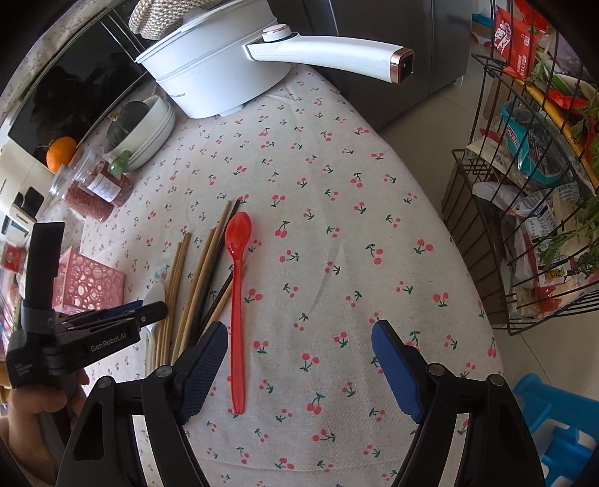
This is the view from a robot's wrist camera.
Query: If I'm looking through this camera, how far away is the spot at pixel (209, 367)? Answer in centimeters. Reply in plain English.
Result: The spot at pixel (209, 367) sits 8.7 cm from the camera.
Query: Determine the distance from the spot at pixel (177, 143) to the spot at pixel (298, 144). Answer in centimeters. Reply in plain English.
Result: Measured in 3D, the distance from the spot at pixel (177, 143) to the spot at pixel (298, 144) is 23.6 cm.
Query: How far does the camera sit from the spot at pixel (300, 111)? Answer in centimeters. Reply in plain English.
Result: Along the camera's viewing axis, the spot at pixel (300, 111) is 26.4 cm out.
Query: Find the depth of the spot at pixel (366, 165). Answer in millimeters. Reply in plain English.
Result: In this image, the depth of the spot at pixel (366, 165) is roughly 212 mm.
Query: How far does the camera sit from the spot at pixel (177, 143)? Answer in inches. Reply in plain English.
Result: From the viewpoint of this photo, the spot at pixel (177, 143) is 12.6 in away.
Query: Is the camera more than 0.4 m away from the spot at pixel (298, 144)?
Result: No.
